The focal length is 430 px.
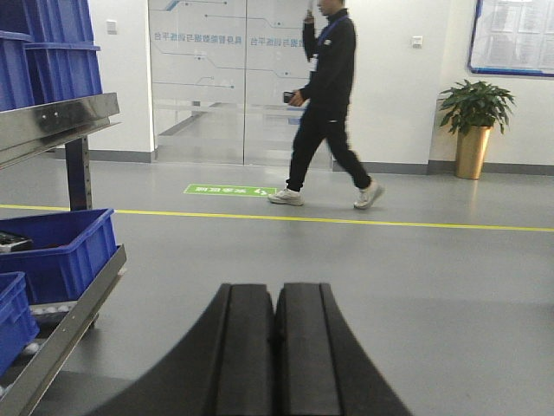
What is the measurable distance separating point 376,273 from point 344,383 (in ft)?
7.199

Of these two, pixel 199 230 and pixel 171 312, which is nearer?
pixel 171 312

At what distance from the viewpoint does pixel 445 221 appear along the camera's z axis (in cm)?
294.8

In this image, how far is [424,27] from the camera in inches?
155.84

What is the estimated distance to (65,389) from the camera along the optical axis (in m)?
1.358

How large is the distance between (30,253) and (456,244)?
2.289m

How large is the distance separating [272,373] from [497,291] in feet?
7.511

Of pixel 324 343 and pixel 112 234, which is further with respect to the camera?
pixel 112 234

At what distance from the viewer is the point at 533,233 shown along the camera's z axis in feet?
9.112

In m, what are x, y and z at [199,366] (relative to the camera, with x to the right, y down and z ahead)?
(-0.014, 0.036, 0.087)

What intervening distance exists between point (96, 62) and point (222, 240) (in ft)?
4.607

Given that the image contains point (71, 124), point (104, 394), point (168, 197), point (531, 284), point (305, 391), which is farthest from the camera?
point (168, 197)

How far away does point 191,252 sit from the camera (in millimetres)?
2328

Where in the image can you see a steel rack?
(61, 122)

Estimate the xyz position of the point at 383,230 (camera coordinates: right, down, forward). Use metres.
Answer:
(0.732, 0.267, 2.732)

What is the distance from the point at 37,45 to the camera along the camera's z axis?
37.28 inches

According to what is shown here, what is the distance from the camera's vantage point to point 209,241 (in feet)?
8.121

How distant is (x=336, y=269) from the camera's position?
2212 millimetres
